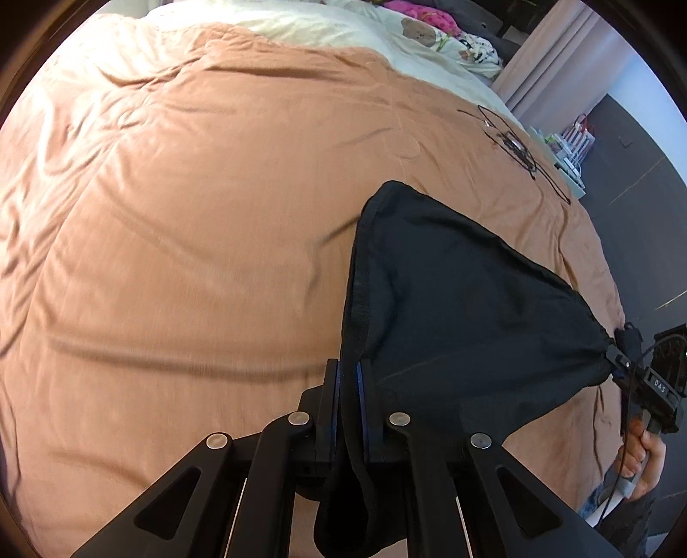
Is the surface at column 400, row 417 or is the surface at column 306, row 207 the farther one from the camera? the surface at column 306, row 207
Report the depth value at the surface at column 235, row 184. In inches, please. 8.4 in
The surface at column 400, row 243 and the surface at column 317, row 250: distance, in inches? 2.9 in
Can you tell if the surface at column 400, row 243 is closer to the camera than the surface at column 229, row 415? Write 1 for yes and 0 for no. 0
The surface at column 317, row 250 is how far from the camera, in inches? 8.4 in
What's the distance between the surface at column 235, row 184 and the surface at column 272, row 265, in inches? 3.7 in
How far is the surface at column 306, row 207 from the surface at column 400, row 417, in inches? 7.8 in
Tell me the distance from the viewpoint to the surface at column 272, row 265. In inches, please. 7.7 in
